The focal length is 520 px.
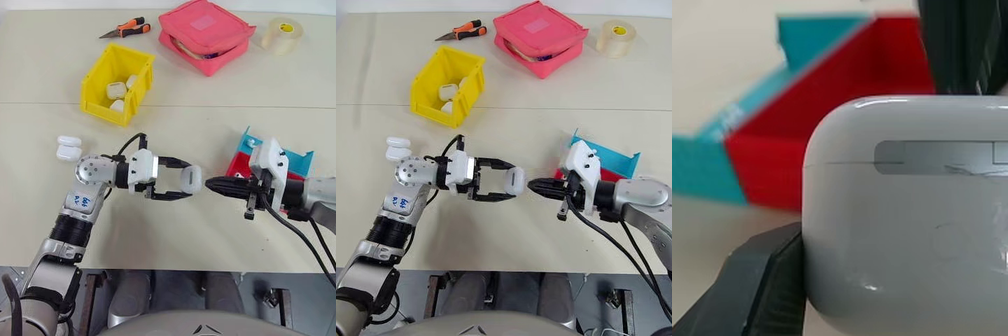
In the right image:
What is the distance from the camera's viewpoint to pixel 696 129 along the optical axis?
389mm

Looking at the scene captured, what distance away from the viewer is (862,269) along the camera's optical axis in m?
0.087

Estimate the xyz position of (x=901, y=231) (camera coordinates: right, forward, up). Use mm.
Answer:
(10, 86, -11)

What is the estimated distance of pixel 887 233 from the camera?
87 millimetres

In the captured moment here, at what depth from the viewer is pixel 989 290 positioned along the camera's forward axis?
0.083 meters

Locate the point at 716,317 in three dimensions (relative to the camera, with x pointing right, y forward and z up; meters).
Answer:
(-0.016, 0.068, -0.019)

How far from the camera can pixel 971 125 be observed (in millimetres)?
87

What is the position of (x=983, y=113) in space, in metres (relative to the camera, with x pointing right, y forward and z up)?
(0.024, 0.087, 0.009)

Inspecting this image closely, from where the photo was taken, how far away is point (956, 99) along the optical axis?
9.0 cm

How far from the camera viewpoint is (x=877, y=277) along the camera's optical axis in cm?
8.6

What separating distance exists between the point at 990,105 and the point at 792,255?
0.042m

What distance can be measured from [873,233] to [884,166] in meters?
0.011

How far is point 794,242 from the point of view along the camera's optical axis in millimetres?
94

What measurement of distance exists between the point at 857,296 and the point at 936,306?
1.3 cm

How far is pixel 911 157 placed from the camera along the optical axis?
87 mm

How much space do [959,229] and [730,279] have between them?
0.037 m

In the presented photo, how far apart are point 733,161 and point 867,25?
0.157 meters
